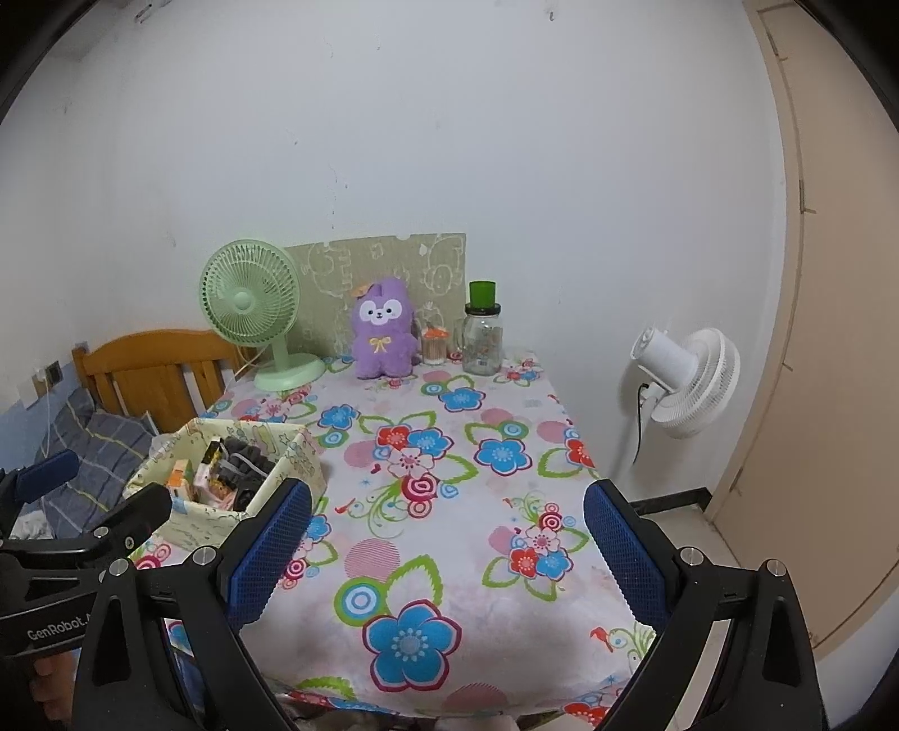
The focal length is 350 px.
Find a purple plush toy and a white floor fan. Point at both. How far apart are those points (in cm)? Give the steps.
Purple plush toy: pixel (384, 331), depth ≈ 69.4 cm
White floor fan: pixel (685, 383), depth ≈ 66.8 cm
Difference in the image plane ≈ 69.1 cm
Depth difference = 69.4 − 66.8 = 2.6 cm
Straight-line distance = √(difference in the image plane² + depth difference²) = √(69.1² + 2.6²) = 69.1 cm
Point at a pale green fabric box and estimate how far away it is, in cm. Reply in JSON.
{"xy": [186, 523], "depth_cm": 26.2}
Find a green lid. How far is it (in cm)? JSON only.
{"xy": [482, 295], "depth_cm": 64.7}
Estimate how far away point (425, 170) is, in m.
0.65
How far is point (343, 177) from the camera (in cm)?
65.2
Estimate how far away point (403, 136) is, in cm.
61.5
